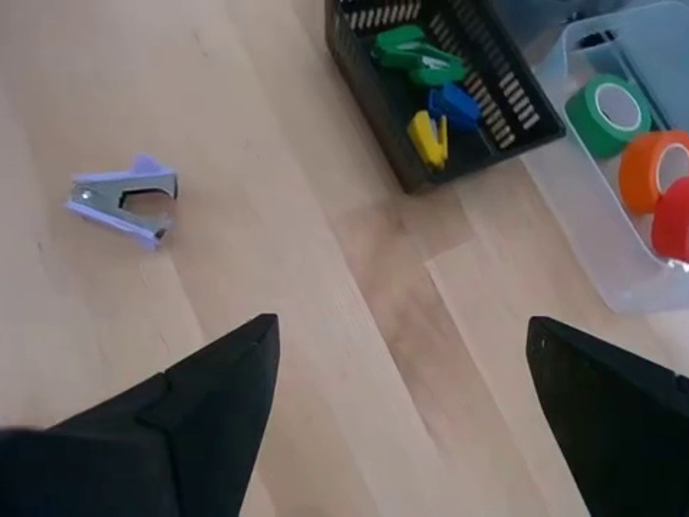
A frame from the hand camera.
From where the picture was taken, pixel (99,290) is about 25.2 cm away.
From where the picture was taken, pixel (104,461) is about 4.7 cm away.
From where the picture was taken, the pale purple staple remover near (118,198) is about 25.2 cm away.
